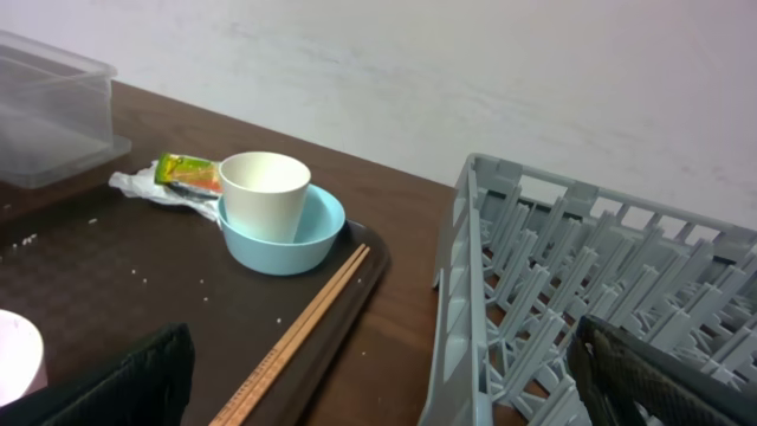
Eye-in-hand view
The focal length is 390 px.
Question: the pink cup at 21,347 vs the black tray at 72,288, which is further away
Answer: the black tray

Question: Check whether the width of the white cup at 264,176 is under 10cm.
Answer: yes

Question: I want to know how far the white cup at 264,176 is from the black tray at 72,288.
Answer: 16.8cm

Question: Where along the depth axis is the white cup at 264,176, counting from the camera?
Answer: 34.9cm

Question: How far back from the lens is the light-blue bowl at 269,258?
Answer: 32.8cm

